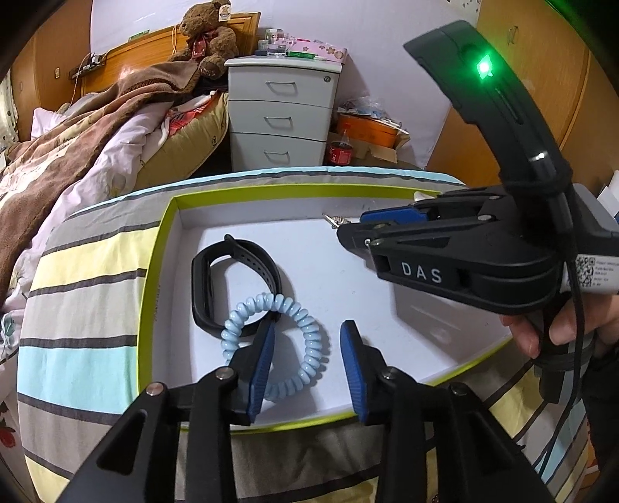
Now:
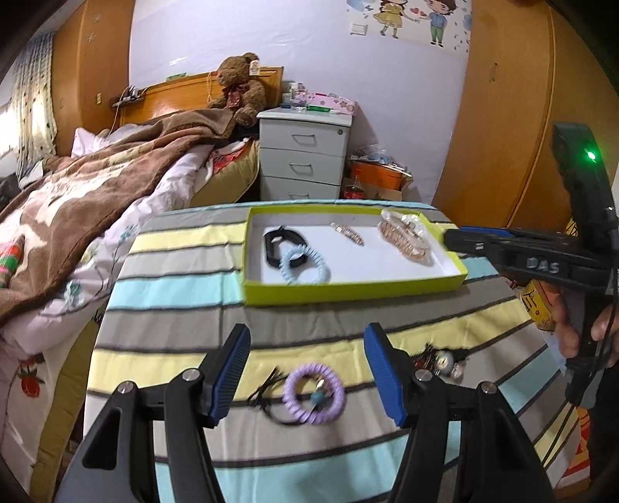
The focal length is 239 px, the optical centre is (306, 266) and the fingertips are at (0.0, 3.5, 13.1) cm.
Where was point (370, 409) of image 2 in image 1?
out of view
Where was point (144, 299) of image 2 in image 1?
[43, 385]
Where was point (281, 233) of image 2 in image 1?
[229, 247]
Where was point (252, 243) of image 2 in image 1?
[176, 268]
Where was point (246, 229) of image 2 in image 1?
[156, 240]
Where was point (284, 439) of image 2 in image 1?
out of view
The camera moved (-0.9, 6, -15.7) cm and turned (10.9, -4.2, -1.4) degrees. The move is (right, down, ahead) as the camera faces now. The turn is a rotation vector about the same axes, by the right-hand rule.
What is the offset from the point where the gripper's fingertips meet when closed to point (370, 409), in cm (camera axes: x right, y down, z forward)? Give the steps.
In image 1: out of view, so can't triangulate
Depth ≈ 16.9 cm
Right of the camera ≈ 5.4 cm
Down from the camera ≈ 12.0 cm
Offset = (right, down, depth) − fingertips = (5.4, 12.0, 16.9) − (0.0, 3.5, 13.1) = (5.4, 8.5, 3.8) cm
Between the fingers? no
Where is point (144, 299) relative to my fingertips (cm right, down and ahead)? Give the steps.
In image 1: (43, 385)
Lens distortion: too large to triangulate
Depth ≈ 22.6 cm
Right of the camera ≈ -18.5 cm
Down from the camera ≈ 3.8 cm
Offset = (right, down, depth) − fingertips = (-18.5, 3.8, 22.6) − (0.0, 3.5, 13.1) = (-18.5, 0.3, 9.5) cm
Between the fingers? no
